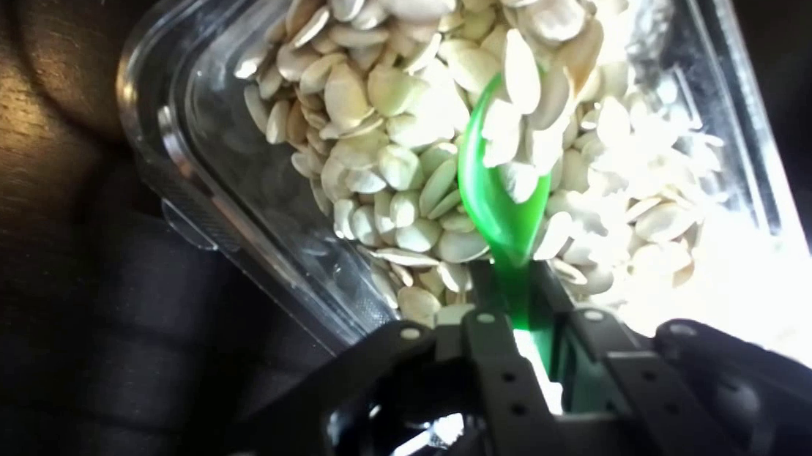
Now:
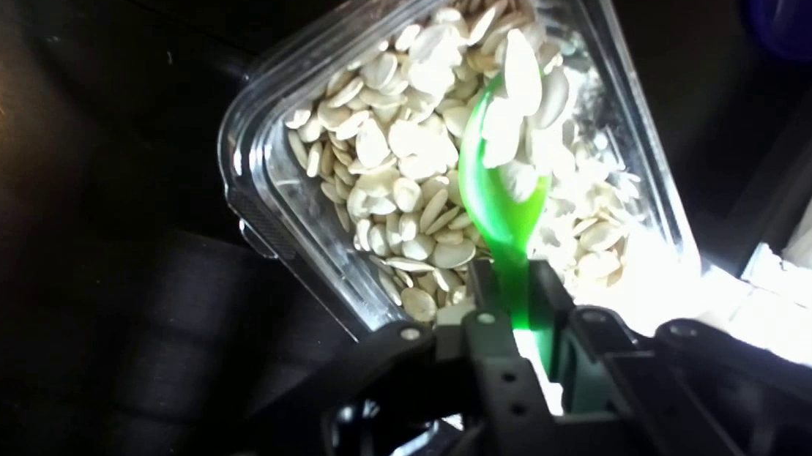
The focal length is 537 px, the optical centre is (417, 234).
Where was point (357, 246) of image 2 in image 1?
[339, 233]
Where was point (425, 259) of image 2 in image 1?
[427, 251]
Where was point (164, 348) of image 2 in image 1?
[132, 350]
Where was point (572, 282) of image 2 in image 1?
[624, 282]
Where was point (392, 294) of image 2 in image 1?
[385, 295]
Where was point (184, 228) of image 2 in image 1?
[140, 210]
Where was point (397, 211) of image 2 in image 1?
[387, 188]
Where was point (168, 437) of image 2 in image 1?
[147, 448]
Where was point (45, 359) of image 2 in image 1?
out of view
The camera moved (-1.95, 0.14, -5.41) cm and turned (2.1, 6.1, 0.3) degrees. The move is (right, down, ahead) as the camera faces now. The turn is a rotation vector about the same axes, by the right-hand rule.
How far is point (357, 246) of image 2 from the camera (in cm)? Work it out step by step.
In image 1: (339, 233)
Lens distortion: small
Corrected for the turn = (339, 233) rotated by (-2.1, -6.1, -0.3) degrees = (279, 253)
Parallax in x = 279 - 357 = -78 px
Pixels from centre = 279 - 417 = -138 px
Depth = (focal length · move right - pixels from centre · move ahead) / parallax = (537 · (-1.95) - (-138) · (-5.41)) / (-78) = (-1047.15 - 746.58) / (-78) = -1793.73 / (-78) = 23.0 cm
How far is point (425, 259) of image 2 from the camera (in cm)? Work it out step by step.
In image 1: (427, 251)
Lens distortion: small
Corrected for the turn = (427, 251) rotated by (-2.1, -6.1, -0.3) degrees = (370, 271)
Parallax in x = 370 - 425 = -55 px
Pixels from centre = 370 - 417 = -47 px
Depth = (focal length · move right - pixels from centre · move ahead) / parallax = (537 · (-1.95) - (-47) · (-5.41)) / (-55) = (-1047.15 - 254.27) / (-55) = -1301.42 / (-55) = 23.7 cm
